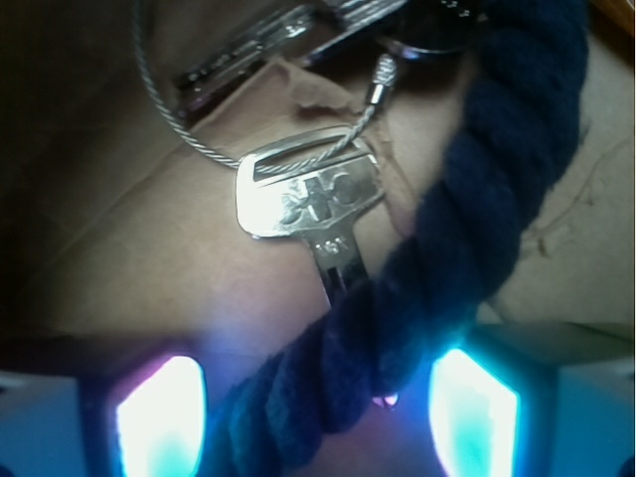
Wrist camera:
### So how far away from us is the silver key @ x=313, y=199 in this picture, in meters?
0.064 m.

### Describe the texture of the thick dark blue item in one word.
Twisted

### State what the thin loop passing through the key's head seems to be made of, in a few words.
Twisted metal wire

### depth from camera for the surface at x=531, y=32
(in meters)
0.046 m.

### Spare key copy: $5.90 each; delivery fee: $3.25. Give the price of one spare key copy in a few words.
$5.90 each

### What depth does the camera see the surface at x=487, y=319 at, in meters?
0.064 m.

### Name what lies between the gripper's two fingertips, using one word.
Rope

